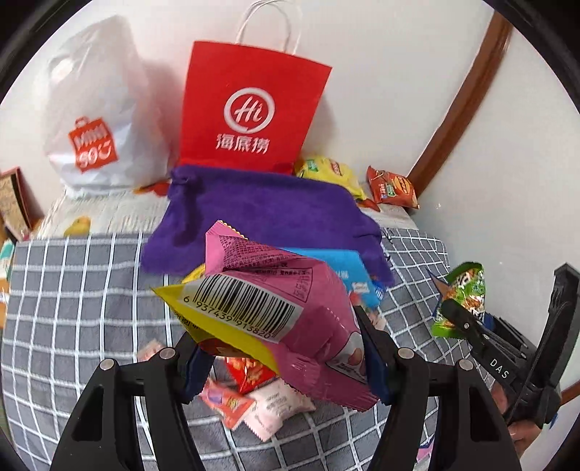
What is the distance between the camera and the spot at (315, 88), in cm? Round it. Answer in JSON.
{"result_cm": 30}
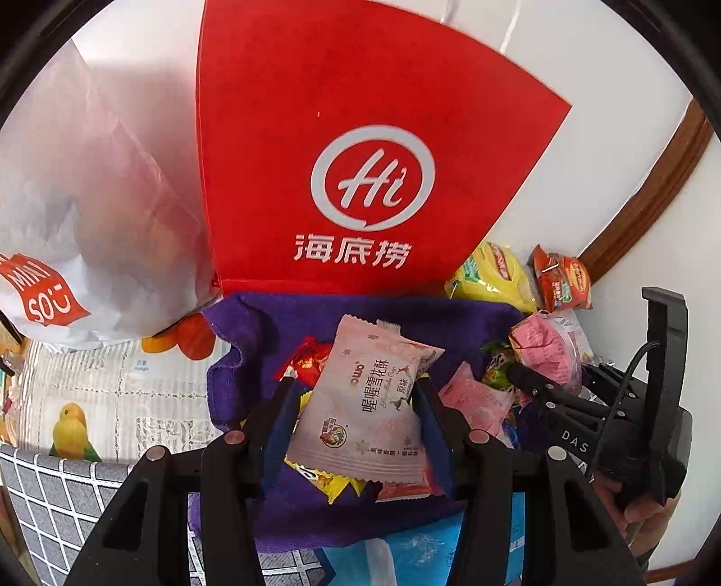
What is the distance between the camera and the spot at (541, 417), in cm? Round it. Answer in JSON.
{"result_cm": 14}
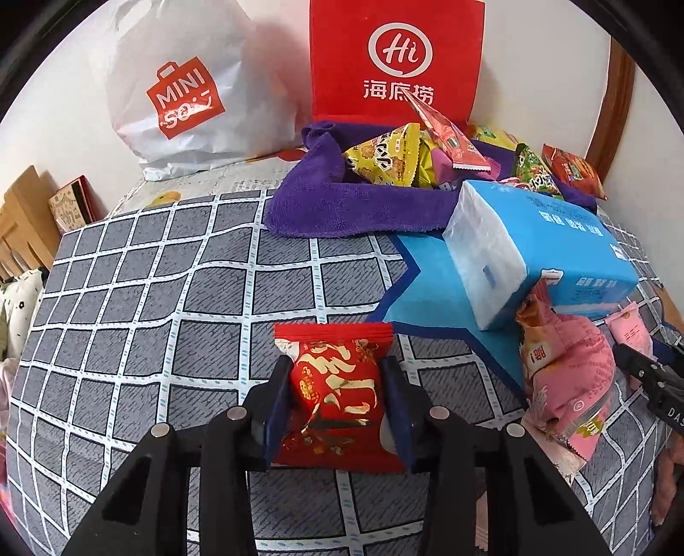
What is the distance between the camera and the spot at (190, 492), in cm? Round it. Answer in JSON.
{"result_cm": 8}
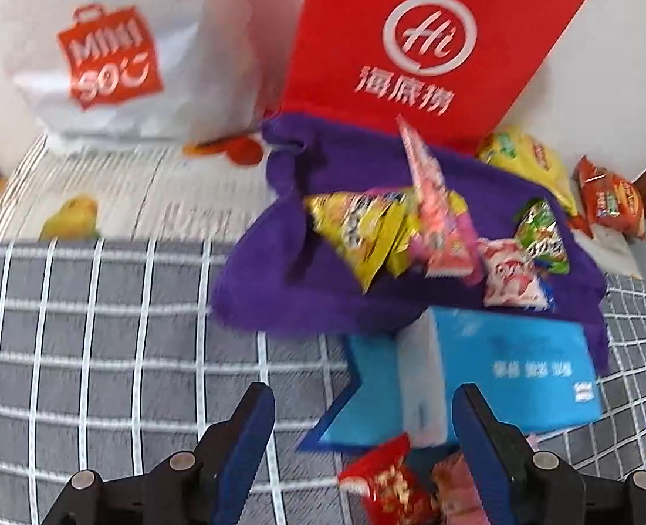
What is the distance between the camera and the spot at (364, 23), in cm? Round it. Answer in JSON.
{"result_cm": 26}
